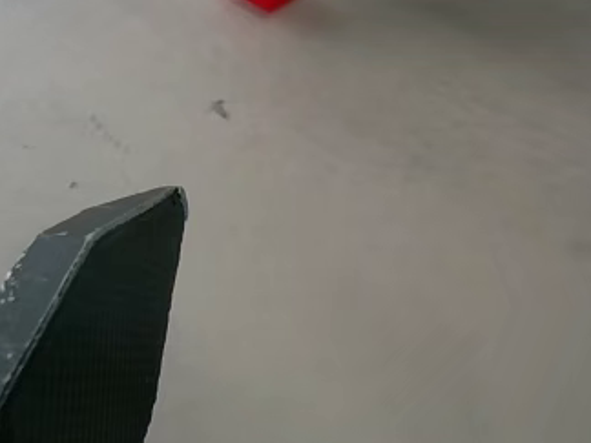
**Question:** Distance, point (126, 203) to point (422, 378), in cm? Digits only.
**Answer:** 11.1

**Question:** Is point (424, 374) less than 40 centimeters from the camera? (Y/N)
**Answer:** Y

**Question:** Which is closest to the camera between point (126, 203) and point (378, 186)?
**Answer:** point (126, 203)

